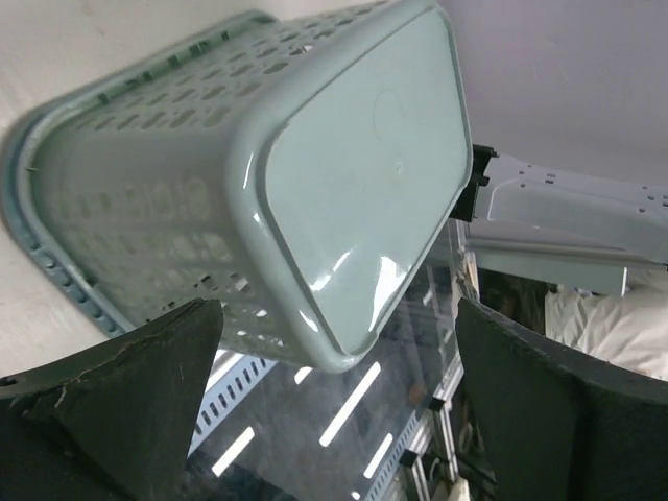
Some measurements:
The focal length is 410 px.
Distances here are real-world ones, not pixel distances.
The straight-line distance between the spot at pixel column 333, row 303 and the spot at pixel column 466, row 208 is 30.3 centimeters.
Comparing the spot at pixel column 29, row 215 and the spot at pixel column 333, row 303, the smaller distance from the camera belongs to the spot at pixel column 333, row 303.
In this image, the depth of the spot at pixel column 563, row 157 is roughly 69.3 centimeters.
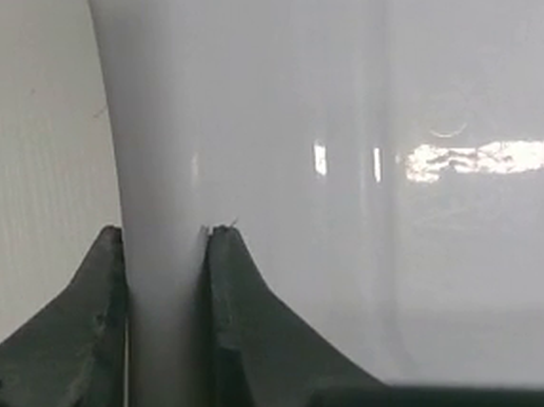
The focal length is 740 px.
The straight-line distance between the spot at pixel column 187, row 400 and the spot at pixel column 96, row 329 is 3.0 centimeters.
Comparing the spot at pixel column 461, row 101 and the spot at pixel column 187, row 400, the smaller distance from the camera belongs to the spot at pixel column 187, row 400.
In this image, the depth of the spot at pixel column 80, row 400 is roughly 6.5 centimeters.
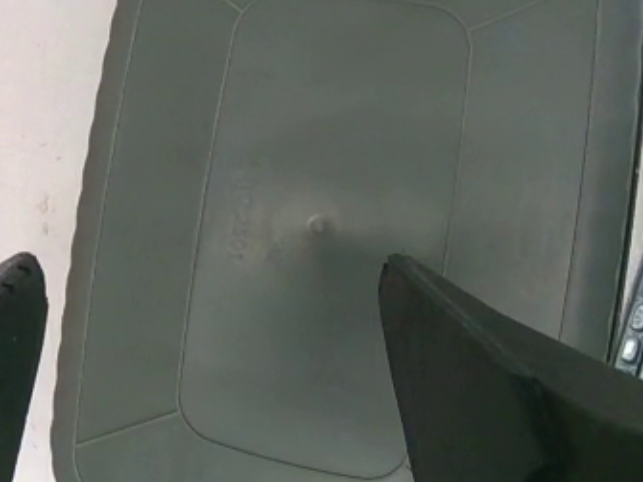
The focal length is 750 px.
The straight-line distance between the spot at pixel column 315, row 187 and the spot at pixel column 6, row 313 is 20.5 centimeters.
Comparing the spot at pixel column 6, row 313 and the spot at pixel column 102, row 112, the smaller distance from the camera belongs to the spot at pixel column 6, row 313.
In this image, the depth of the spot at pixel column 536, row 429 is roughly 8.5 centimeters.
